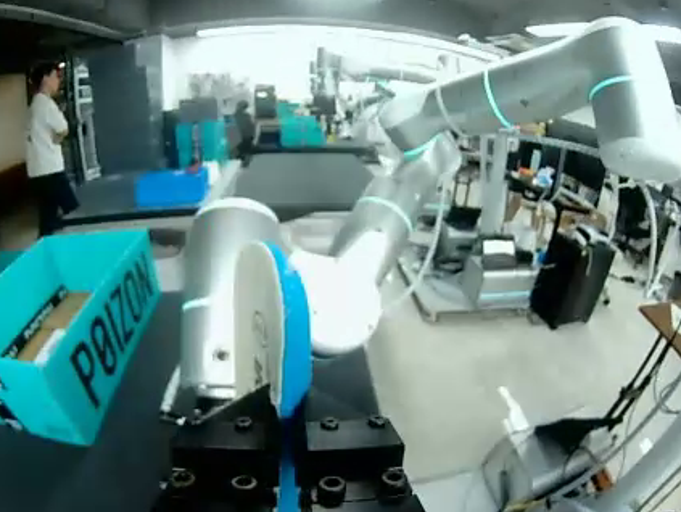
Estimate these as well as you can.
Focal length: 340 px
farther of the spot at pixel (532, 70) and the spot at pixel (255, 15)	the spot at pixel (255, 15)
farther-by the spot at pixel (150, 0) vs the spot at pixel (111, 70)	1.76 m
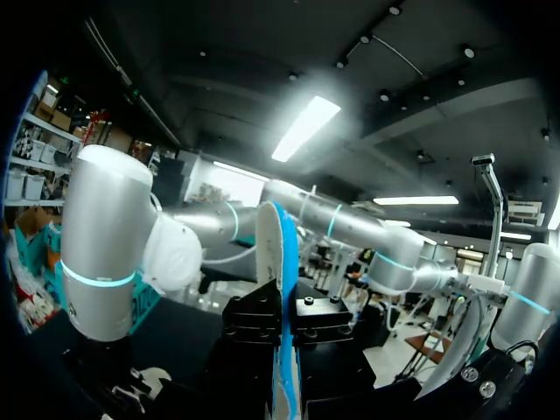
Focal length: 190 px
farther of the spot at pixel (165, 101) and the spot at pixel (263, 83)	the spot at pixel (165, 101)
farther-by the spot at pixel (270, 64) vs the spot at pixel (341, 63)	0.36 m
